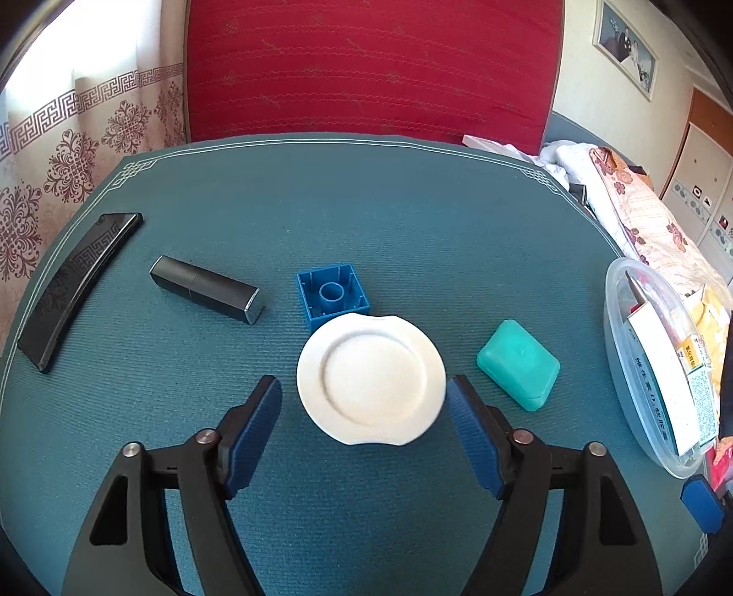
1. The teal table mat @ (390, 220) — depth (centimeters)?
22.7 centimeters
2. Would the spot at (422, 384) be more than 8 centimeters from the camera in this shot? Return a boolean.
true
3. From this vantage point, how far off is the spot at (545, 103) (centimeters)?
96.6 centimeters
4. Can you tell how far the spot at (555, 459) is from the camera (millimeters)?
62 millimeters
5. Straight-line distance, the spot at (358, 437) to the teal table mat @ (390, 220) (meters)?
0.178 meters
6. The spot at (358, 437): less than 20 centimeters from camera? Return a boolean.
true
